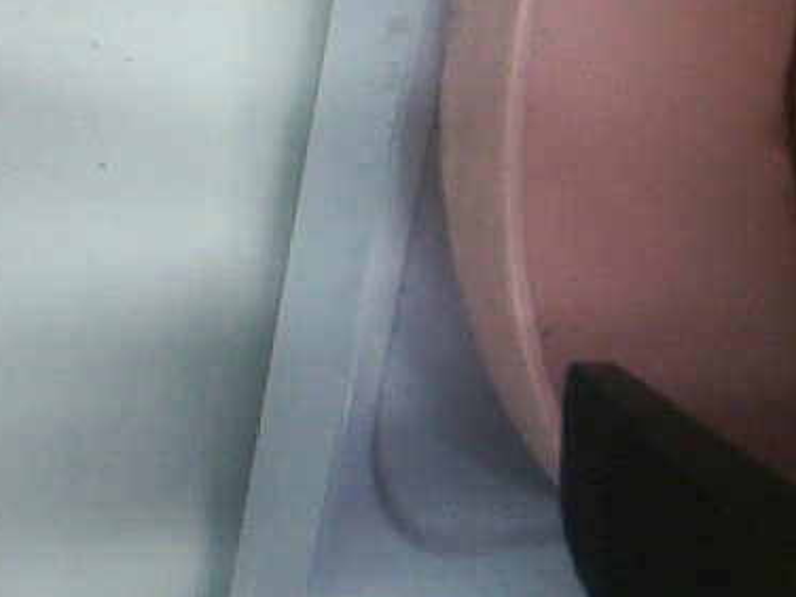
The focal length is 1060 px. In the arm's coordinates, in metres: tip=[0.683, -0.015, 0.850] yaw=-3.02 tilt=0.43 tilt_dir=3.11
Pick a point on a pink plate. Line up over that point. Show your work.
Pink plate: pixel (640, 128)
Where the gripper would land: (32, 136)
Error right in the image ~ 0.097 m
Error up in the image ~ 0.006 m
Image right, in the arm's axes = (cos(yaw), sin(yaw)) = (cos(-3.02), sin(-3.02)) = (-0.993, -0.121)
Image up, in the arm's axes = (-sin(yaw), cos(yaw)) = (0.121, -0.993)
Move = error right * image right + error up * image up = 0.097 * (-0.993, -0.121) + 0.006 * (0.121, -0.993) = (-0.096, -0.018) m
Target = tip + move = (0.683, -0.015) + (-0.096, -0.018) = (0.587, -0.033) m
Length of the move = sqrt((-0.096)**2 + (-0.018)**2) = 0.098 m
Lined up before moving (within 0.02 m)? 0.098 >= 0.02, so no
